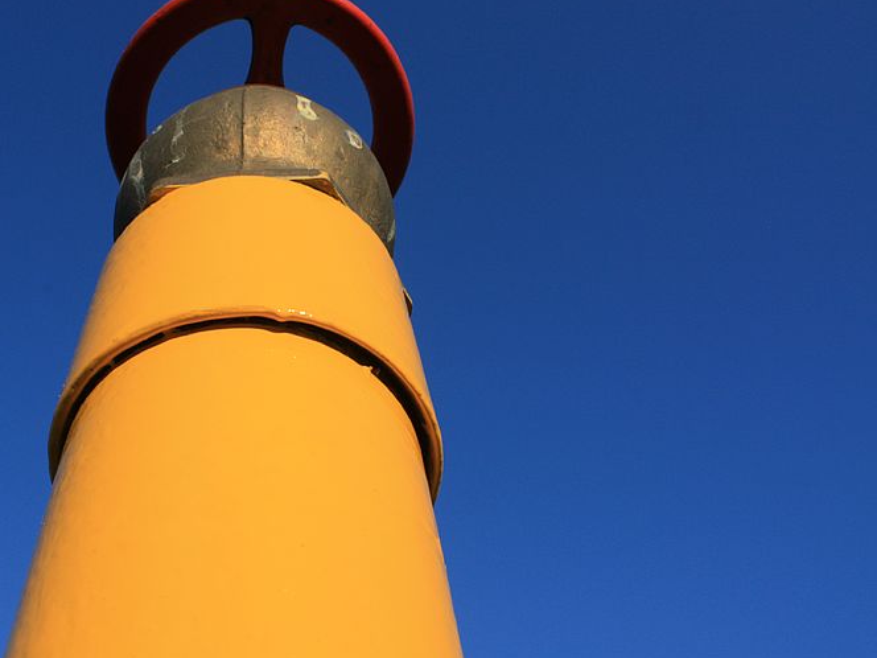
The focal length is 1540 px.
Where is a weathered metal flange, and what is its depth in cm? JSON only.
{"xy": [259, 152], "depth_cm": 53.7}
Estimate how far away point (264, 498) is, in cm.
38.8
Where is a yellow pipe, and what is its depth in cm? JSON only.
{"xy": [241, 455], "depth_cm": 39.6}
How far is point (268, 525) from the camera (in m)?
0.38
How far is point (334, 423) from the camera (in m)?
0.41
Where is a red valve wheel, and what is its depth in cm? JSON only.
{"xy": [267, 57], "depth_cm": 63.8}
